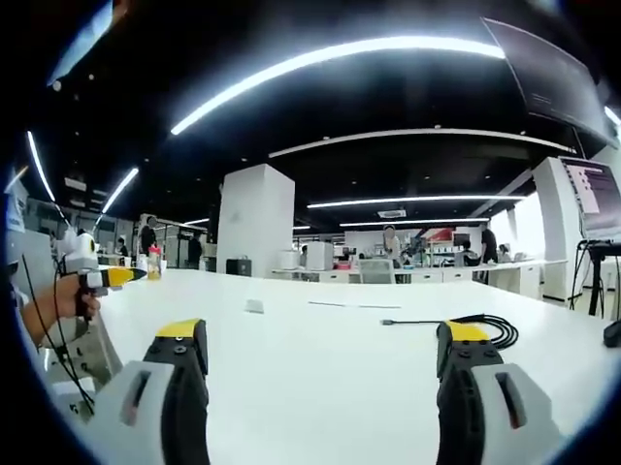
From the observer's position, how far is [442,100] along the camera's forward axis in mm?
1870

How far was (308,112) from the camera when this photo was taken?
2.406 meters

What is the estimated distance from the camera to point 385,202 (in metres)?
5.179

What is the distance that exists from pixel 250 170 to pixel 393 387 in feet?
12.744

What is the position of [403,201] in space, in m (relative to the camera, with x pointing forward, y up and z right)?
(4.993, 0.916, 2.121)

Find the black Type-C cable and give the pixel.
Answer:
[474,319]

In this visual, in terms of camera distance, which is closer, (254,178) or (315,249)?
(315,249)

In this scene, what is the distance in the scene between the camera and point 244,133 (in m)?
2.699

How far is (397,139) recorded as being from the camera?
2.913m

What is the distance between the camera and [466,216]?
200.84 inches

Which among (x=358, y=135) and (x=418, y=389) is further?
(x=358, y=135)

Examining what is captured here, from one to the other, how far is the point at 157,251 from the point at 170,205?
567.0 cm

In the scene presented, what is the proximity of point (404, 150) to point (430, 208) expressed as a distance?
278.6 cm

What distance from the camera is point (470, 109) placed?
73.37 inches

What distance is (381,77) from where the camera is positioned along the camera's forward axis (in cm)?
173.2

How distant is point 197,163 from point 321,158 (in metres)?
2.441

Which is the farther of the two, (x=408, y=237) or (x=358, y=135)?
(x=408, y=237)

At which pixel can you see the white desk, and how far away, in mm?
(320, 387), 172 mm

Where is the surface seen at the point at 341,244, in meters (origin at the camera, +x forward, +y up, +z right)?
(5.357, -0.225, 0.506)

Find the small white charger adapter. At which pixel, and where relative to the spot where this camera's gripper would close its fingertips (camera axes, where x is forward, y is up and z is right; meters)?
[254, 307], offset (0.359, -0.130, -0.185)
